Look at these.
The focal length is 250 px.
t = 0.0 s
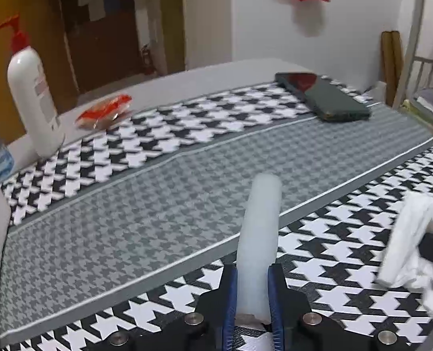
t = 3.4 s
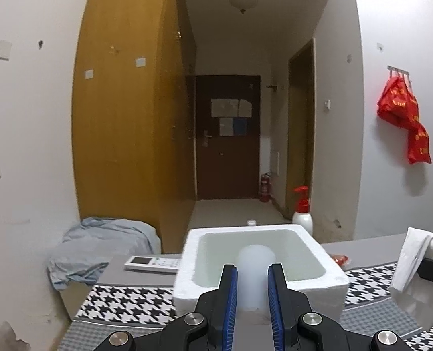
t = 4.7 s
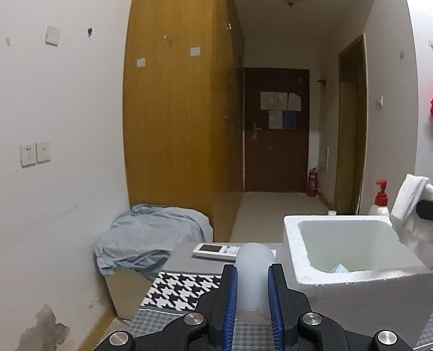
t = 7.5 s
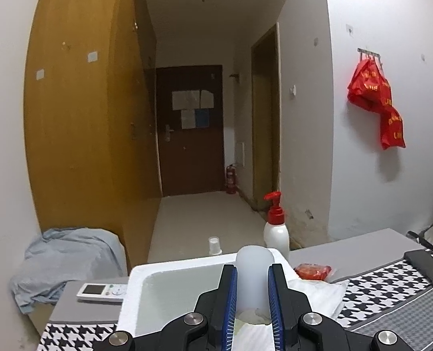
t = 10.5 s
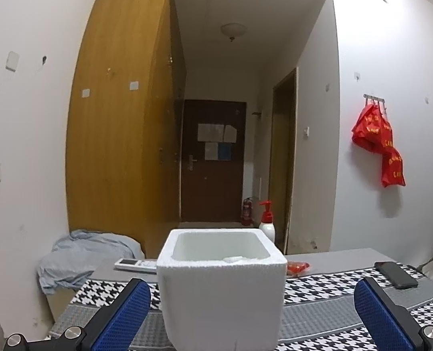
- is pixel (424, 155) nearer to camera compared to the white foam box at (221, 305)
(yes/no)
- No.
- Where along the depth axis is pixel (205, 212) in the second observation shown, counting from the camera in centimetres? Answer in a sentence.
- The range from the camera to pixel (205, 212) in the second observation shown is 343 centimeters.
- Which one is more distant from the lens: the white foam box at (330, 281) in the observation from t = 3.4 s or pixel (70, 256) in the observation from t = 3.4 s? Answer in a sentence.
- Between the white foam box at (330, 281) in the observation from t = 3.4 s and pixel (70, 256) in the observation from t = 3.4 s, the more distant from the lens is pixel (70, 256) in the observation from t = 3.4 s.
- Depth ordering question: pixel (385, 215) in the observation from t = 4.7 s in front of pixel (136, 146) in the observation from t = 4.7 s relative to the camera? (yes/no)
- Yes.
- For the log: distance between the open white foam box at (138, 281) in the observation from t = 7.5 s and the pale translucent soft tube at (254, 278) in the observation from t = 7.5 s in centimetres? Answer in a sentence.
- The distance of the open white foam box at (138, 281) in the observation from t = 7.5 s from the pale translucent soft tube at (254, 278) in the observation from t = 7.5 s is about 17 centimeters.
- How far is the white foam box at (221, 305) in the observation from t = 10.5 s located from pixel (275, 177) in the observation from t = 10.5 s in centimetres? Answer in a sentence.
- The white foam box at (221, 305) in the observation from t = 10.5 s and pixel (275, 177) in the observation from t = 10.5 s sit about 285 centimeters from each other.
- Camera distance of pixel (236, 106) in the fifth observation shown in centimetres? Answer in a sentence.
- The distance between the lens and pixel (236, 106) in the fifth observation shown is 409 centimeters.
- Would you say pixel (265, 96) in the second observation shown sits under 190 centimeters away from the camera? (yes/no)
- No.
